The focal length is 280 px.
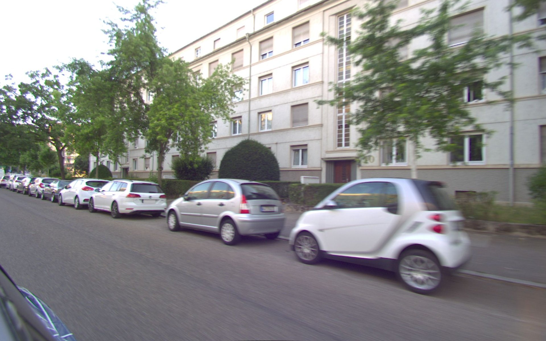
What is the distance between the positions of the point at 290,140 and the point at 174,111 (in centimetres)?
948

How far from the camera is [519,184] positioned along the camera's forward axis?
12.9 metres

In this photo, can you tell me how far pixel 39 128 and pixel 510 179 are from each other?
43.9 meters

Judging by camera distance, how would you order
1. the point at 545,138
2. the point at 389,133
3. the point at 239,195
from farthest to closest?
the point at 545,138 > the point at 389,133 > the point at 239,195

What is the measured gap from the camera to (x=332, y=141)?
19.6 metres

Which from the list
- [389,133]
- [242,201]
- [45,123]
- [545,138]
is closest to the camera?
[242,201]

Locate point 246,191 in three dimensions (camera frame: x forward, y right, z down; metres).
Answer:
(6.53, -0.51, 0.49)

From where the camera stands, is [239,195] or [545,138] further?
[545,138]

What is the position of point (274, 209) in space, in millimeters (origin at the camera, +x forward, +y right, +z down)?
(6772, 144, 927)

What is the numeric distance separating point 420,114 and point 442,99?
6.79 ft

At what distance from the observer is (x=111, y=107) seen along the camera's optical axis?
15883mm

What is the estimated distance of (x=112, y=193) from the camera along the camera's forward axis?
10758 millimetres

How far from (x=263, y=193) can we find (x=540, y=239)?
697cm

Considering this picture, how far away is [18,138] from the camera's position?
28978 mm

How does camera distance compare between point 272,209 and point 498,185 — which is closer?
point 272,209

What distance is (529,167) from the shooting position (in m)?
12.7

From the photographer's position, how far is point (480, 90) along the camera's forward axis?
7.67 metres

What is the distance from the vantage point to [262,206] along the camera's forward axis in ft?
21.4

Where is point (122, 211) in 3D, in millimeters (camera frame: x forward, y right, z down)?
(10140, -5209, 1453)

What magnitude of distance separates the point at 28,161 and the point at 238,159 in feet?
150

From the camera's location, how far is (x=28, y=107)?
29.8 meters

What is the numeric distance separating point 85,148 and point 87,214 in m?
16.4

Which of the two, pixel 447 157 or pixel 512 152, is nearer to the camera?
pixel 512 152
